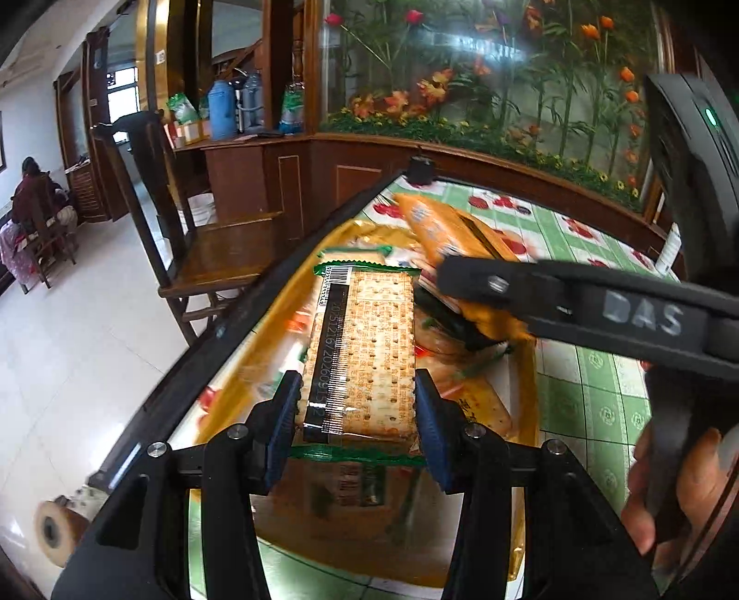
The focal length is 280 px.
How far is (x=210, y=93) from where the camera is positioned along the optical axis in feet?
3.49

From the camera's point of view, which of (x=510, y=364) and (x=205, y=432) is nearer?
(x=205, y=432)

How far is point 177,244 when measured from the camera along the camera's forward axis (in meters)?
0.78

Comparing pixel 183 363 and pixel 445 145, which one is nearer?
pixel 183 363

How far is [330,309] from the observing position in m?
0.13

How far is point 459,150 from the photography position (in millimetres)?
1052

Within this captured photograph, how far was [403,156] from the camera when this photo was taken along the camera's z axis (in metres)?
1.14

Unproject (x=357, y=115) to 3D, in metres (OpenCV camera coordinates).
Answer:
(0.011, -0.887, 1.135)

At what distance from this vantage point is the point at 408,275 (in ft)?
0.47

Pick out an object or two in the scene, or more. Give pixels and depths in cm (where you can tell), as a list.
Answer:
- orange pack [443,225]: 12.8 cm
- wooden chair [184,222]
- green-edged cracker pack [364,350]: 11.6 cm

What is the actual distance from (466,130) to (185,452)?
54.62 inches

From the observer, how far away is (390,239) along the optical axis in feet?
0.99

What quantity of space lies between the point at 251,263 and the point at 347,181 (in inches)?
29.68

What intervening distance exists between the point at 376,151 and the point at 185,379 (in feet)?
4.12

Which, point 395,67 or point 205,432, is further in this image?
point 395,67

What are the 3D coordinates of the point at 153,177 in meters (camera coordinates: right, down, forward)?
(-0.599, -0.374, 0.626)

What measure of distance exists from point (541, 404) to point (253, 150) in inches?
56.50

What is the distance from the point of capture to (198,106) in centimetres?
132.5
